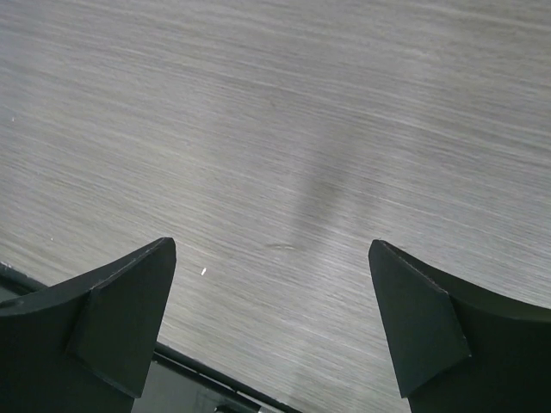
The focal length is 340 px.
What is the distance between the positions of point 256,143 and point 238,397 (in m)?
0.255

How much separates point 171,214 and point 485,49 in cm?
30.6

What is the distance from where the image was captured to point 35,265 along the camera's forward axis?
1.292 ft

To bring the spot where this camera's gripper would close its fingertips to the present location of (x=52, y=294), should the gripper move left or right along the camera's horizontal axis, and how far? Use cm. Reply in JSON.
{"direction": "left", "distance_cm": 5.3}

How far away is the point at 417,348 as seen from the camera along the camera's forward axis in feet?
0.328

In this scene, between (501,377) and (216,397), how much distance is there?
344mm

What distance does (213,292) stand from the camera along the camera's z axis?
33.6 centimetres

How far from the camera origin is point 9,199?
39.3 cm

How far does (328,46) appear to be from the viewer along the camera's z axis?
0.284 m

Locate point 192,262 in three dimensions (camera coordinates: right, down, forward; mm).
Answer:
(-85, 57, 338)

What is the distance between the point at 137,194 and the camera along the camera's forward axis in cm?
34.7

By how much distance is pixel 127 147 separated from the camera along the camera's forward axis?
0.344 m

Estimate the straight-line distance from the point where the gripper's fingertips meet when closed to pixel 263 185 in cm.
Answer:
16.6

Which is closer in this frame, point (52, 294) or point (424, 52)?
point (52, 294)

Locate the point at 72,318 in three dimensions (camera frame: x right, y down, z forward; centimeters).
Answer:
(-4.6, 2.6, 7.6)

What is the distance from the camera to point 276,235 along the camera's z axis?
313mm

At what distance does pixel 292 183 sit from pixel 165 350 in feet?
0.747

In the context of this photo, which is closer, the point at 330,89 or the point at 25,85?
the point at 330,89

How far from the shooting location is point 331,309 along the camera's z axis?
1.005 feet

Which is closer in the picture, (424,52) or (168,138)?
(424,52)

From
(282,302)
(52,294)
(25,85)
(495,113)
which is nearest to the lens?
(52,294)

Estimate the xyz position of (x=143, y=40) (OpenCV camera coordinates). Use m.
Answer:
(-0.131, -0.162, 0.327)

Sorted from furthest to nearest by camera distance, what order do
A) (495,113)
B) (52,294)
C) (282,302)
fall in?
1. (282,302)
2. (495,113)
3. (52,294)

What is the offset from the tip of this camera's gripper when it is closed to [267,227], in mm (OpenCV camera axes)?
(-6, 2, 165)

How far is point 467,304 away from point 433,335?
0.058 ft

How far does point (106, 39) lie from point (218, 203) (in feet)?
0.667

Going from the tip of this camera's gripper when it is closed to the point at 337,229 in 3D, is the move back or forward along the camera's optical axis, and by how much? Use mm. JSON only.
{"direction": "forward", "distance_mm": 148}
